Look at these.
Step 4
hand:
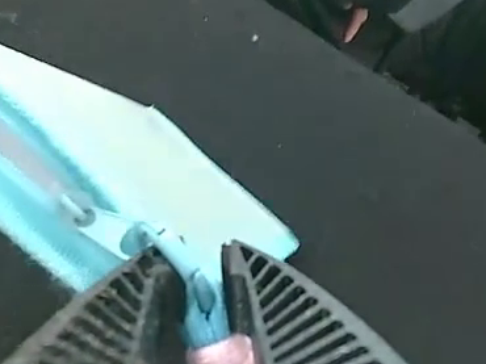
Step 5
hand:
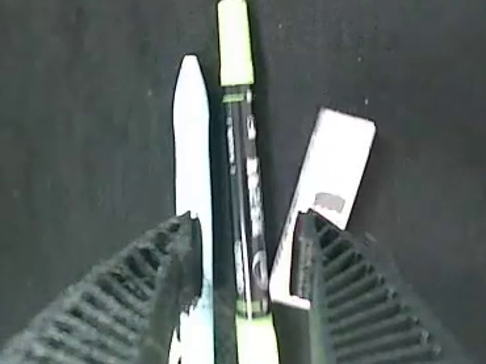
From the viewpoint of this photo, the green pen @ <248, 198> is 7.5 in away.
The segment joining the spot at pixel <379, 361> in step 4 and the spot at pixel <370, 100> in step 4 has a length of 13.5 in.
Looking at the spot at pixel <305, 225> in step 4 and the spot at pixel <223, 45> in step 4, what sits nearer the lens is the spot at pixel <305, 225> in step 4.
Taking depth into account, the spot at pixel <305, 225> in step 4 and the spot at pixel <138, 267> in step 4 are 8.9 in apart.
